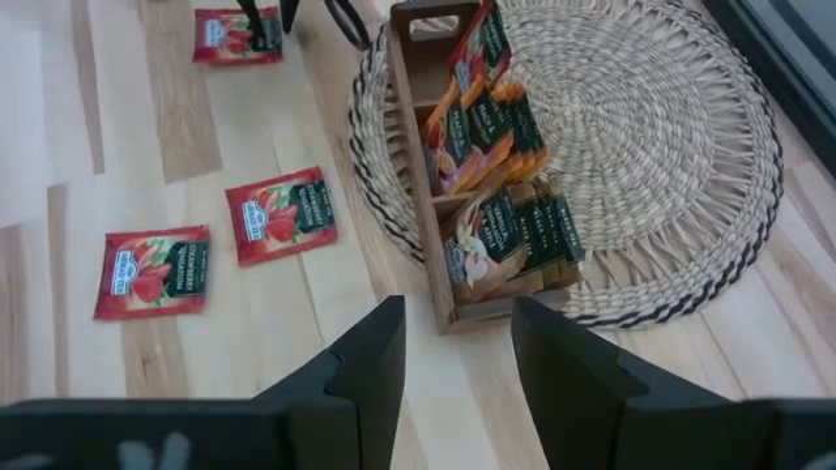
**During a right-to-left gripper sweep in the camera's view, is the red tea sachet located at <152, 286> reached before or after the gripper's present spot?
[A] before
[B] after**
B

**If a tool sits on the right side of the red tea sachet located at <152, 286> in the camera's view and pushes it sideways, will the red tea sachet located at <152, 286> move away from the gripper?
[A] yes
[B] no**
A

